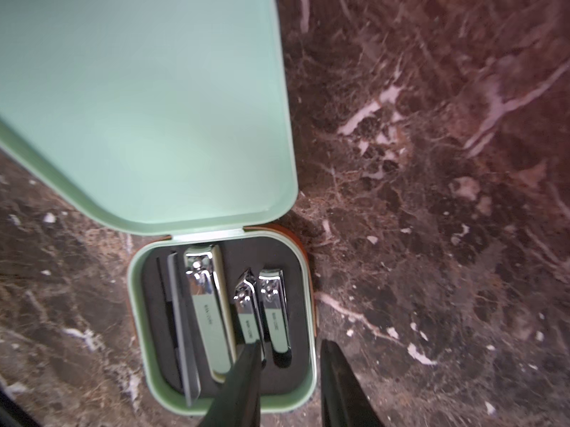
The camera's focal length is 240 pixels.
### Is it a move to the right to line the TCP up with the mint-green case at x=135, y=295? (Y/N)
N.

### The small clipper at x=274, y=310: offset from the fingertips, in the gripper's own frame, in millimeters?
left by 9 / down by 20 / forward by 42

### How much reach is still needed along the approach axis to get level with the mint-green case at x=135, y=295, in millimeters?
47

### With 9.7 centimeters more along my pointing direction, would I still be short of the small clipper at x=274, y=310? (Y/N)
N.

